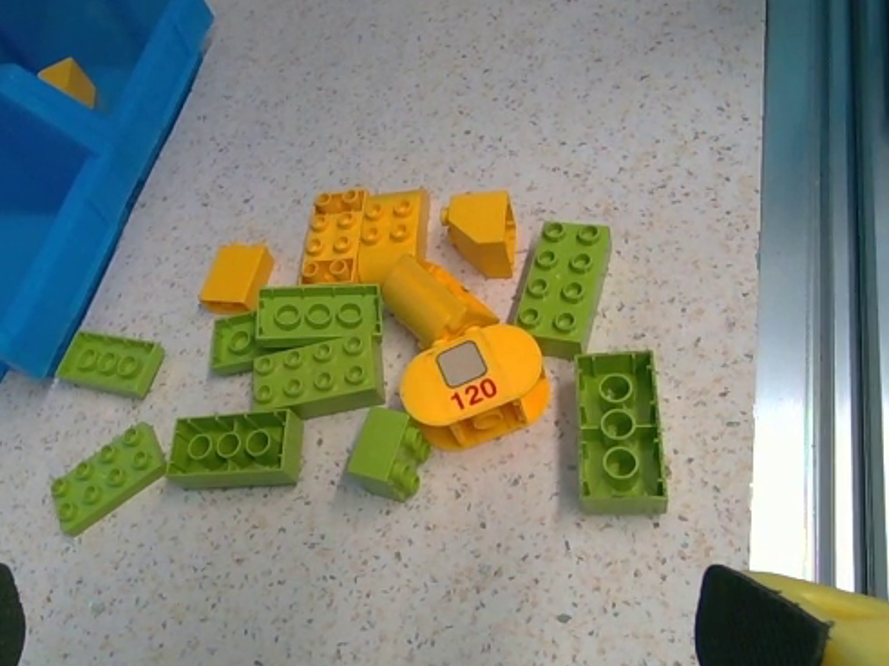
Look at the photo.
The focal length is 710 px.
If the small green lego at 104,482 were exchanged with the green brick at 562,279, would the small green lego at 104,482 have to travel rightward in the camera's view? -> yes
If the small green lego at 104,482 were pushed straight toward the green brick at 562,279, which way would it move from the camera's view, left or right? -> right
